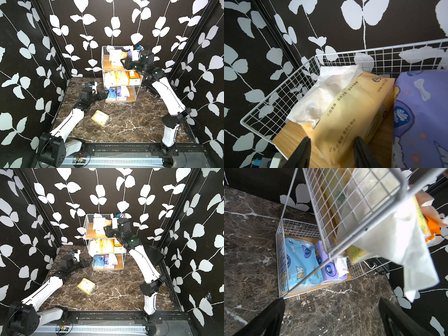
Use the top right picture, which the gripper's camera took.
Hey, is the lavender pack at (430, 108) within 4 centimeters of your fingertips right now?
no
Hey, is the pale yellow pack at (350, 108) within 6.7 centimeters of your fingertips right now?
yes
